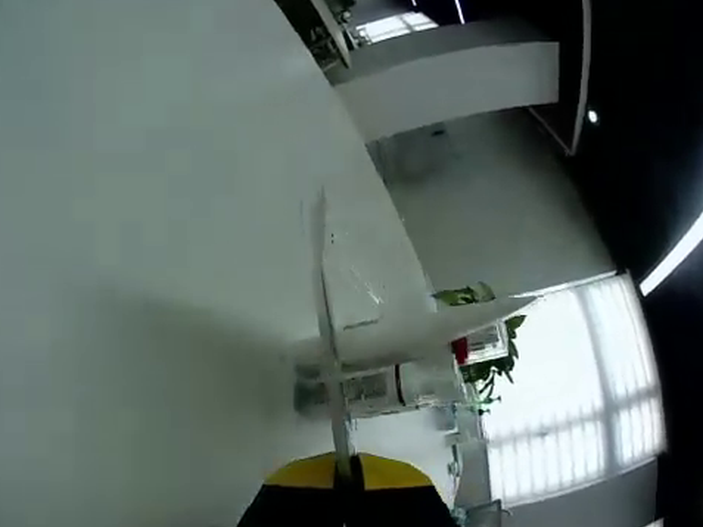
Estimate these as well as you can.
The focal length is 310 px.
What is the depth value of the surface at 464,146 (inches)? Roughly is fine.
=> 121
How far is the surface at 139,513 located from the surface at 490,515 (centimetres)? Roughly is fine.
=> 214
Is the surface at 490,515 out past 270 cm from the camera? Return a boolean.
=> False
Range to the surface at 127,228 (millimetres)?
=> 125
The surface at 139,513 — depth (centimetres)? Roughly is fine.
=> 7
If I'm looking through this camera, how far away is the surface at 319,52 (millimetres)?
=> 2568
